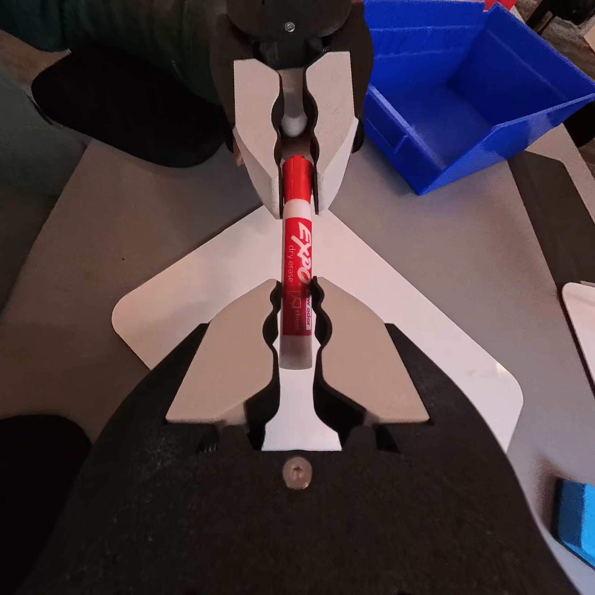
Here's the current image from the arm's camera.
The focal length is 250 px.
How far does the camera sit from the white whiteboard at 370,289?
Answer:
256mm
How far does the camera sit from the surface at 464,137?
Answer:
405mm
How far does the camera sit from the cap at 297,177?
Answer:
141mm
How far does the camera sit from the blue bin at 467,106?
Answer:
445mm
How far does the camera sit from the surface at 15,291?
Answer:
186mm
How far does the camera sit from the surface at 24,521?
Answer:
130mm
